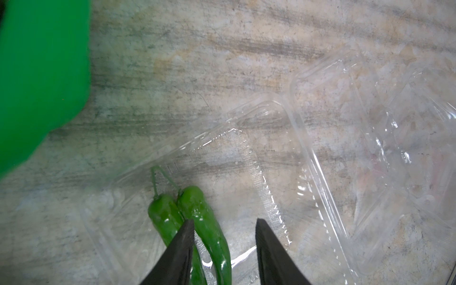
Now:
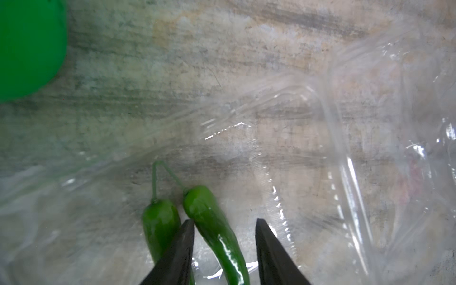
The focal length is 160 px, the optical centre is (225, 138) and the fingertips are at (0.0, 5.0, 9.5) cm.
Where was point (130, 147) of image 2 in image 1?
[139, 159]
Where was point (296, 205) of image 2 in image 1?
[277, 199]
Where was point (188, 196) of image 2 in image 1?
[183, 196]
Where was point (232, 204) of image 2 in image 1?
[223, 201]
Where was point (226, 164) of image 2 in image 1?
[217, 169]
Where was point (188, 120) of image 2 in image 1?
[184, 134]
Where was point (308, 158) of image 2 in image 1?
[284, 159]
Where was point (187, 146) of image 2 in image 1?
[184, 156]
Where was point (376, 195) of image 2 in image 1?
[346, 186]
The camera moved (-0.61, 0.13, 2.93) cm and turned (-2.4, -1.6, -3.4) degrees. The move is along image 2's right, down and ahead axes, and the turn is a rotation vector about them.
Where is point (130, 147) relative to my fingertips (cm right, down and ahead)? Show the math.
Match in image 1: (139, 159)
Lens distortion: small
Without the rotation = (139, 159) rotated by (2.4, 1.6, 3.4) degrees = (144, 147)
Shift in x = 144 − 130 = 14 px
Pixels from centre = 144 − 225 = -81 px
Depth = (focal length × move right − pixels from centre × move ahead) ÷ shift = (160 × (-0.61) − (-81) × 2.93) ÷ 14 = (-97.6 − (-237.33)) ÷ 14 = 139.73 ÷ 14 = 10.0 cm
Right of the camera = (x − centre x) × depth ÷ focal length = (130 − 225) × 10.0 ÷ 160 = -5.9 cm
Down from the camera = (y − centre y) × depth ÷ focal length = (147 − 138) × 10.0 ÷ 160 = 0.6 cm
Offset = (right, down, depth) − fingertips = (-5.9, 0.6, 10.0) − (0.0, 5.0, 9.5) = (-5.9, -4.4, 0.5) cm
Is that point where the fingertips would close? no
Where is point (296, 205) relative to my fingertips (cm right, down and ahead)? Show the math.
Match in image 1: (277, 199)
Lens distortion: small
Without the rotation = (277, 199) rotated by (2.4, 1.6, 3.4) degrees = (278, 195)
Shift in x = 278 − 296 = -18 px
Pixels from centre = 278 − 225 = 53 px
Depth = (focal length × move right − pixels from centre × move ahead) ÷ shift = (160 × (-0.61) − 53 × 2.93) ÷ (-18) = (-97.6 − 155.29) ÷ (-18) = -252.89 ÷ (-18) = 14.0 cm
Right of the camera ≈ 6.2 cm
Down from the camera ≈ 5.5 cm
Offset = (right, down, depth) − fingertips = (6.2, 5.5, 14.0) − (0.0, 5.0, 9.5) = (6.2, 0.5, 4.5) cm
Is that point where the fingertips would close? no
